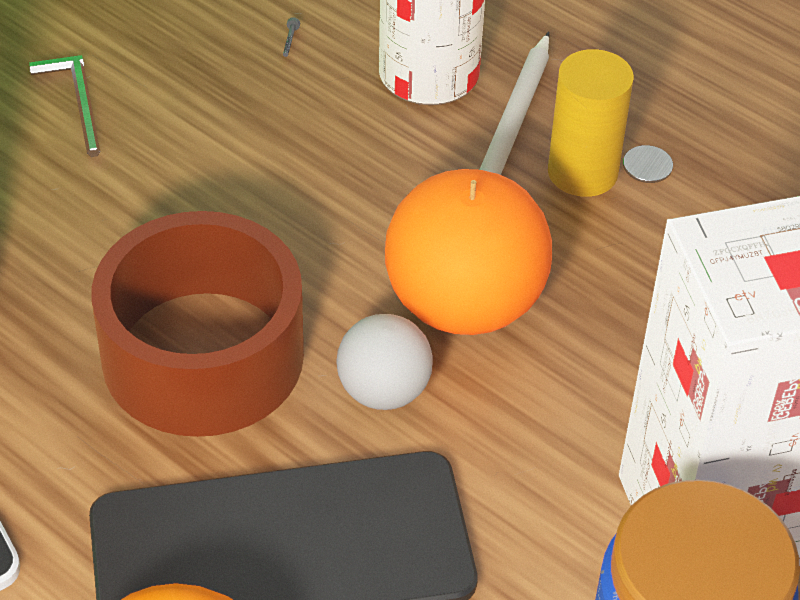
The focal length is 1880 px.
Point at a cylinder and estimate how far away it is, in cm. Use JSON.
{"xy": [589, 122], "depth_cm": 89.8}
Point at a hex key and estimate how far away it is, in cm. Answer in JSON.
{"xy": [80, 94], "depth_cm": 96.7}
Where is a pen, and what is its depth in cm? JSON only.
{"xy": [516, 108], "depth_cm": 96.1}
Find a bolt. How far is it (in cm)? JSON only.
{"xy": [292, 27], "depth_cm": 100.6}
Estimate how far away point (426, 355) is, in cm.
82.6
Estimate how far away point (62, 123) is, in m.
0.962
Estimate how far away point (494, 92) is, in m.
0.984
